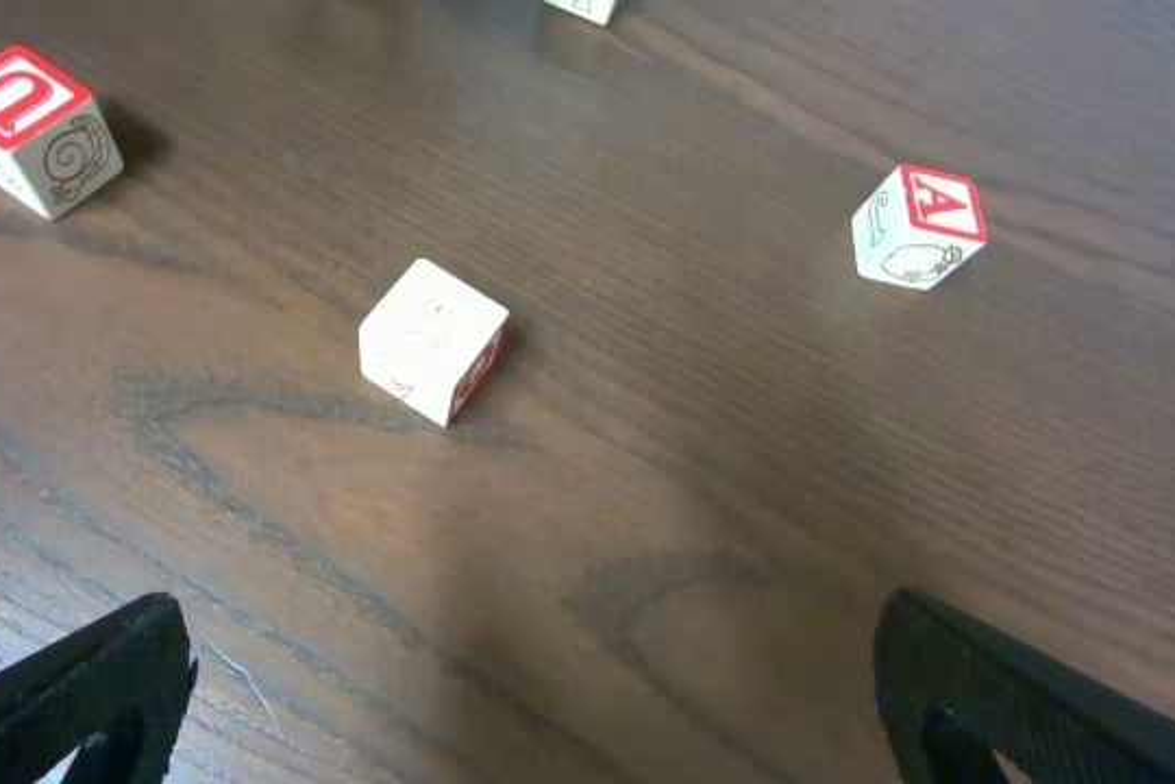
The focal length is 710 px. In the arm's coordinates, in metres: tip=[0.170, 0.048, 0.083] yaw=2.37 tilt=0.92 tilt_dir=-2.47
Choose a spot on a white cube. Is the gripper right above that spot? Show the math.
White cube: pixel (16, 107)
Spot straight below the gripper: (457, 697)
Gap right in the picture ≈ -0.134 m
Gap up in the picture ≈ 0.145 m
Picture right, in the arm's axes = (cos(yaw), sin(yaw)) = (cos(2.37), sin(2.37)) = (-0.717, 0.697)
Picture up, in the arm's axes = (-sin(yaw), cos(yaw)) = (-0.697, -0.717)
Move = gap right * picture right + gap up * picture up = -0.134 * (-0.717, 0.697) + 0.145 * (-0.697, -0.717) = (-0.005, -0.197) m
New position = tip + move = (0.170, 0.048) + (-0.005, -0.197) = (0.165, -0.149) m
Distance to move = sqrt((-0.005)^2 + (-0.197)^2) = 0.197 m
Lined up (within 0.02 m)? 0.197 >= 0.02, so no
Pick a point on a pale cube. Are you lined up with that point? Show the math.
Pale cube: pixel (921, 225)
Spot straight below the gripper: (457, 697)
Gap right in the picture ≈ 0.148 m
Gap up in the picture ≈ 0.148 m
Picture right, in the arm's axes = (cos(yaw), sin(yaw)) = (cos(2.37), sin(2.37)) = (-0.717, 0.697)
Picture up, in the arm's axes = (-sin(yaw), cos(yaw)) = (-0.697, -0.717)
Move = gap right * picture right + gap up * picture up = 0.148 * (-0.717, 0.697) + 0.148 * (-0.697, -0.717) = (-0.209, -0.003) m
New position = tip + move = (0.170, 0.048) + (-0.209, -0.003) = (-0.039, 0.045) m
Distance to move = sqrt((-0.209)^2 + (-0.003)^2) = 0.209 m
Lined up (within 0.02 m)? 0.209 >= 0.02, so no
